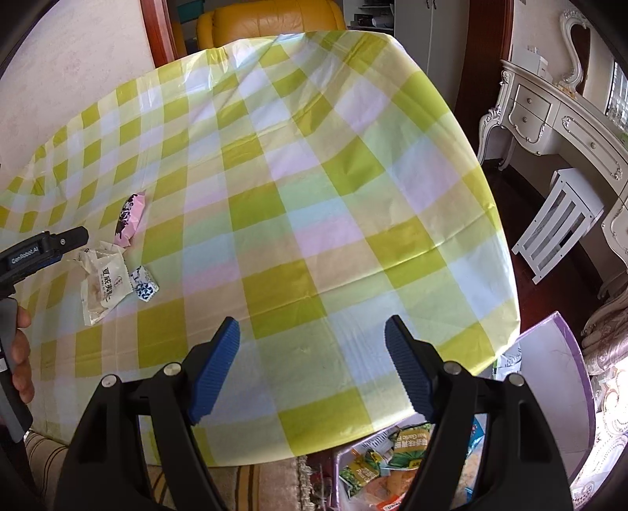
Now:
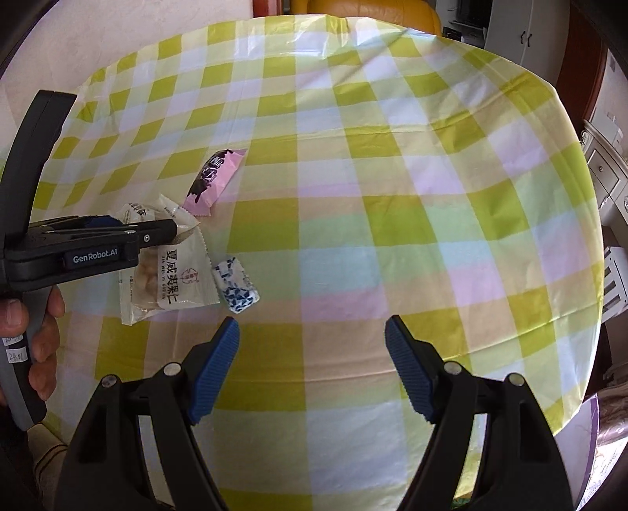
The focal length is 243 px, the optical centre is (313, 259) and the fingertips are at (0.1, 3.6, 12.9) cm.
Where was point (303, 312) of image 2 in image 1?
[184, 289]
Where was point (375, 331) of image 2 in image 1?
[231, 290]
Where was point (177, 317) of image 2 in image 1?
[116, 314]
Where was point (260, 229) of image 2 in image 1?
[160, 243]
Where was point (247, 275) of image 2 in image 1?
[148, 274]
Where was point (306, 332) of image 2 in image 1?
[186, 302]
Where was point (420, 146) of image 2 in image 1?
[280, 140]
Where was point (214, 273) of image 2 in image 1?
[130, 278]
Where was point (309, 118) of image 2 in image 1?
[197, 148]
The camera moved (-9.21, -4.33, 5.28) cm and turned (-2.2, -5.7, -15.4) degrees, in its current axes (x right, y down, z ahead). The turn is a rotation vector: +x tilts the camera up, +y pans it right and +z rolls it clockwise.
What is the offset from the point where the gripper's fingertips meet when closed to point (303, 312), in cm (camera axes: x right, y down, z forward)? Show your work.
Same point in image 1: (184, 289)
Lens distortion: too large to triangulate
Estimated depth ≈ 15.3 cm
Right of the camera = (x − centre x) × depth / focal length = (303 − 313) × 15.3 / 243 = -0.6 cm
Down from the camera = (y − centre y) × depth / focal length = (312 − 259) × 15.3 / 243 = 3.3 cm
From the fingertips = (right, down, depth) − fingertips = (-0.6, 3.3, 15.3) − (0.1, 3.6, 12.9) = (-0.7, -0.3, 2.4) cm
Is that point where the fingertips would close? no
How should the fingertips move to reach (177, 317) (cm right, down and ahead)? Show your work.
Same point in image 1: (116, 314)
Lens distortion: too large to triangulate
Estimated depth ≈ 14.8 cm
Right of the camera ≈ -9.6 cm
Down from the camera ≈ 4.1 cm
From the fingertips = (right, down, depth) − fingertips = (-9.6, 4.1, 14.8) − (0.1, 3.6, 12.9) = (-9.7, 0.5, 1.9) cm
Is that point where the fingertips would close? no
